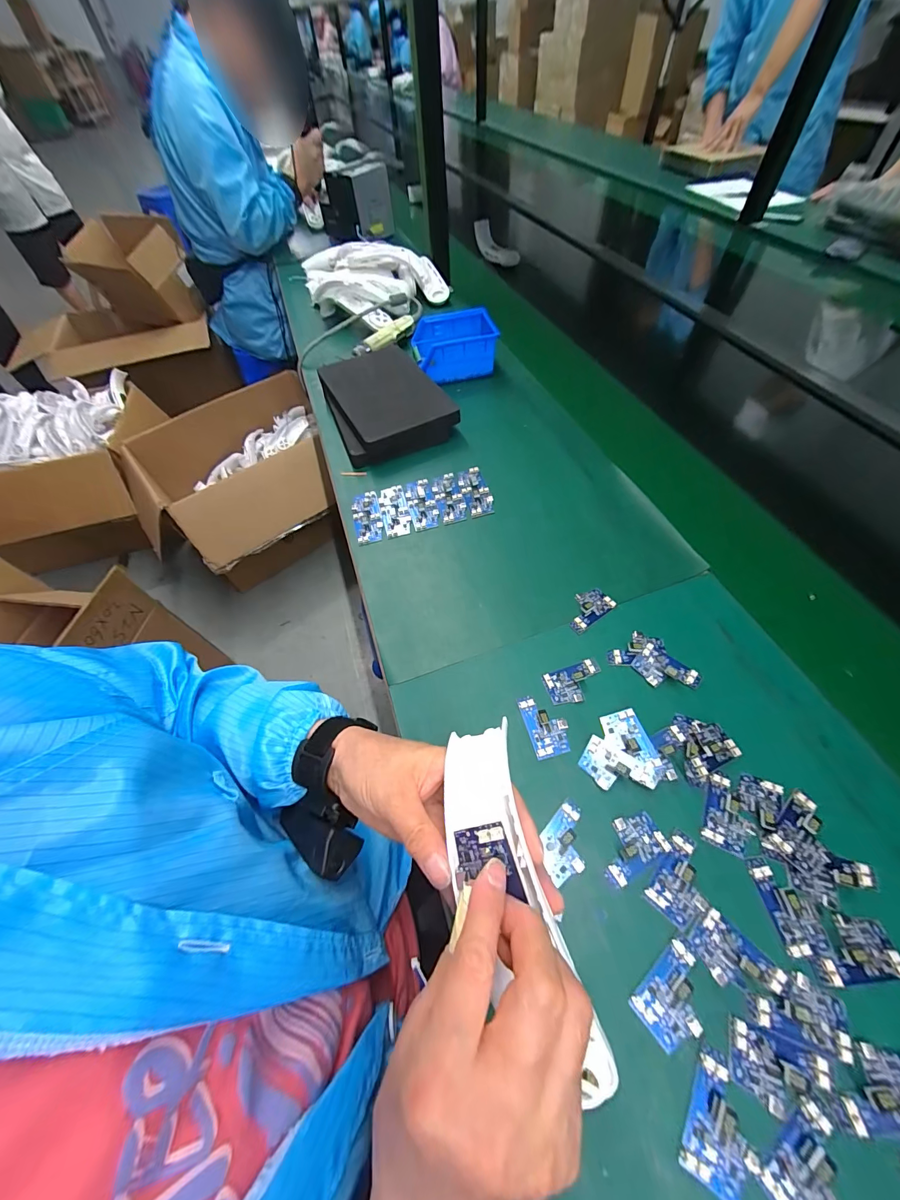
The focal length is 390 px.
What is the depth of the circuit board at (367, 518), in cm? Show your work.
Opposite edges: (362, 493), (371, 543)
Physical span: about 6.8 cm
Span in pixels = sqrt((371 - 362)^2 + (543 - 493)^2) = 51 px
Depth = focal length * physical span / span in pixels = 390 * 6.8 / 51 = 52.0 cm
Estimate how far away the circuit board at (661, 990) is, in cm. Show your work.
Opposite edges: (672, 940), (671, 1055)
Physical span: about 7.7 cm
Span in pixels = sqrt((672 - 671)^2 + (1055 - 940)^2) = 115 px
Depth = focal length * physical span / span in pixels = 390 * 7.7 / 115 = 26.1 cm
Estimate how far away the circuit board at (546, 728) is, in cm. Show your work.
Opposite edges: (528, 697), (550, 759)
Physical span: about 6.1 cm
Span in pixels = sqrt((550 - 528)^2 + (759 - 697)^2) = 66 px
Depth = focal length * physical span / span in pixels = 390 * 6.1 / 66 = 36.0 cm
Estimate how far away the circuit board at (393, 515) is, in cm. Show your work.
Opposite edges: (390, 486), (401, 536)
Physical span: about 6.9 cm
Span in pixels = sqrt((401 - 390)^2 + (536 - 486)^2) = 51 px
Depth = focal length * physical span / span in pixels = 390 * 6.9 / 51 = 52.8 cm
